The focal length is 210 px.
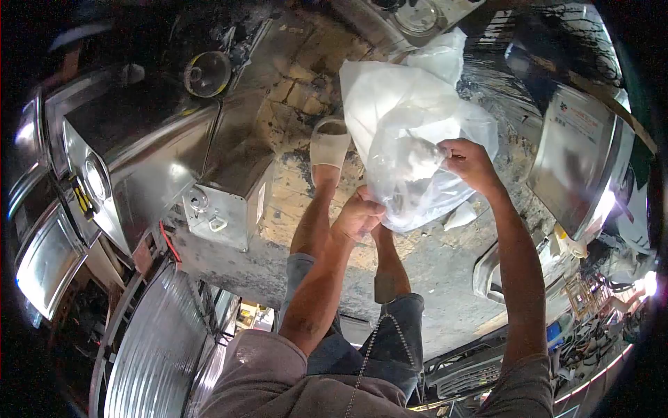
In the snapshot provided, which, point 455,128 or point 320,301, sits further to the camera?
point 455,128

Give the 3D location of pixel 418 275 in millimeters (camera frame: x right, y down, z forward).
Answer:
(490, 411, 1169)

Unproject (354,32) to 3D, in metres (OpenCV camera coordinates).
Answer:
(0.054, -0.519, 0.478)

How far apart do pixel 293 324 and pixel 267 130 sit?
2.085 ft

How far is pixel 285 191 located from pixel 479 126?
2.357 feet

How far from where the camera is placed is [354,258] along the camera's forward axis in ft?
3.56

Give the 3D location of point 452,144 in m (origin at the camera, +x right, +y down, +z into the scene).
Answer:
(0.244, -0.132, 0.390)

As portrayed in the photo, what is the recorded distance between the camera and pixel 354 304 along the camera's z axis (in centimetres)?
139.0

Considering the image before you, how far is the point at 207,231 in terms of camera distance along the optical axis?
0.62 meters

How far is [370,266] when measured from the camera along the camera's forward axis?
1105 mm

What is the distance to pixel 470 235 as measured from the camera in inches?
36.96

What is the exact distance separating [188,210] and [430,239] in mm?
1028

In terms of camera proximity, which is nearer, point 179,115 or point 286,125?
point 179,115

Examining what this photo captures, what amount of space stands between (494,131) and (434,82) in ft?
0.60

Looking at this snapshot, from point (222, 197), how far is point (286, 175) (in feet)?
1.02

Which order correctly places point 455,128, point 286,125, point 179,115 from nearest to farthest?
point 179,115 → point 455,128 → point 286,125

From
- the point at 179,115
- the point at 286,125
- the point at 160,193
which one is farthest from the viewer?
the point at 160,193

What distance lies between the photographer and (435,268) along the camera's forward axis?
111.8 centimetres

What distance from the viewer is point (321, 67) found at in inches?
21.69

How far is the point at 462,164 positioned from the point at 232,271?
4.593 feet

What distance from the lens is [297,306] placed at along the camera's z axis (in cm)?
35.6

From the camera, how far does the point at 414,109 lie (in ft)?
1.19
